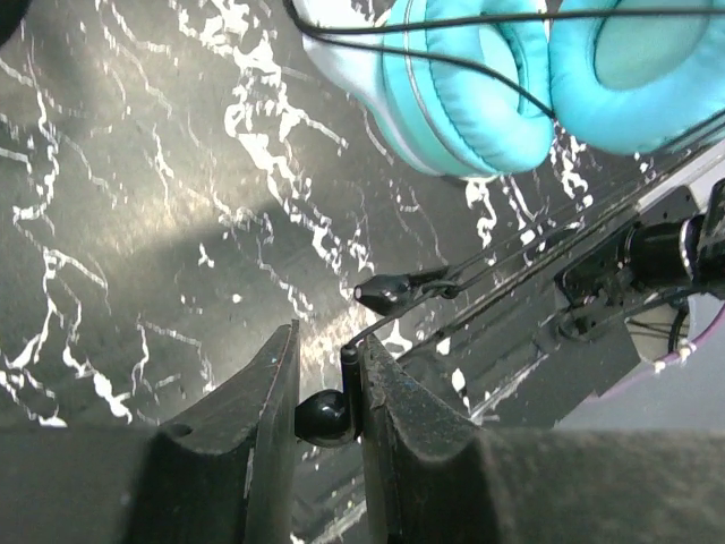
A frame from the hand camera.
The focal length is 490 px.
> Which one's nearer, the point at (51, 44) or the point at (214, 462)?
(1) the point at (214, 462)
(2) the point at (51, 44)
(1) the point at (214, 462)
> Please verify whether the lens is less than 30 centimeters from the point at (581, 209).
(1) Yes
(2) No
(2) No
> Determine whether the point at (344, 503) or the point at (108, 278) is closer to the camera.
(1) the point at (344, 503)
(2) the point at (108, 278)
(2) the point at (108, 278)
